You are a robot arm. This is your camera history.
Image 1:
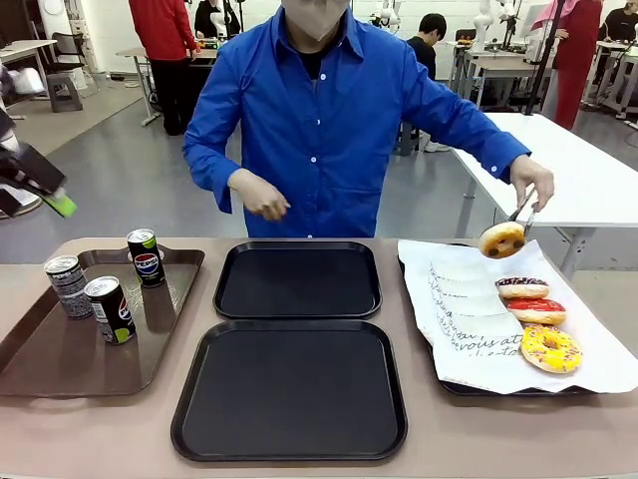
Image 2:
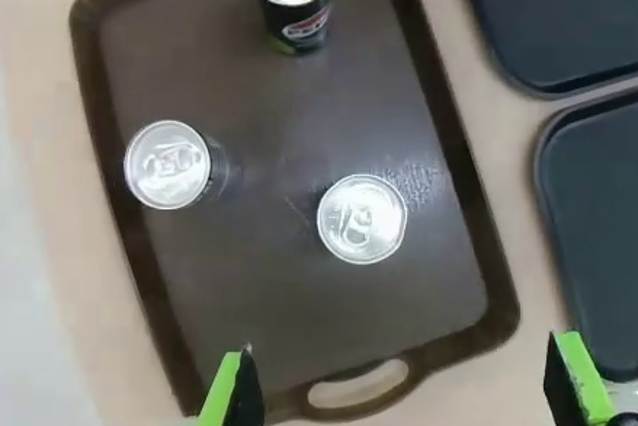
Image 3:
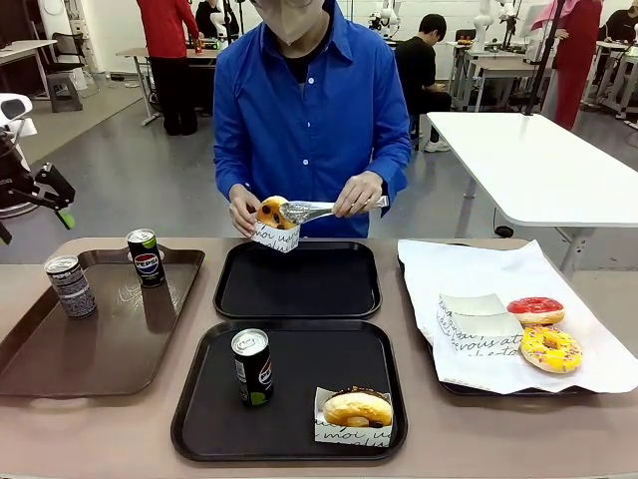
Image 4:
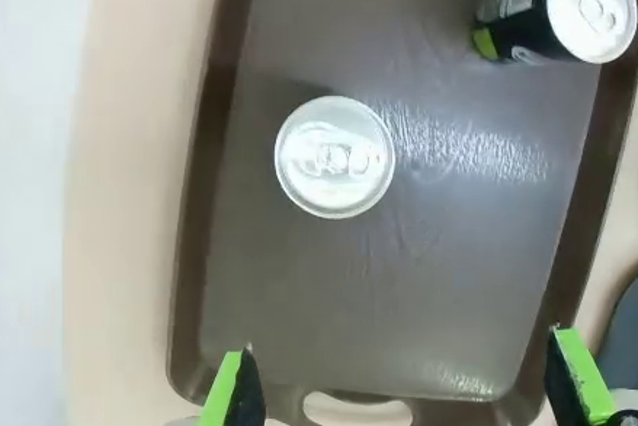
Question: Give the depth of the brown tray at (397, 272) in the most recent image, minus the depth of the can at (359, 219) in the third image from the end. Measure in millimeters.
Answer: 69 mm.

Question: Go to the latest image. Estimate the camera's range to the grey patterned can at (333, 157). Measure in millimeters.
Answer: 226 mm.

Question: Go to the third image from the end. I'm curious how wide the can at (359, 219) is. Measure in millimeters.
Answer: 52 mm.

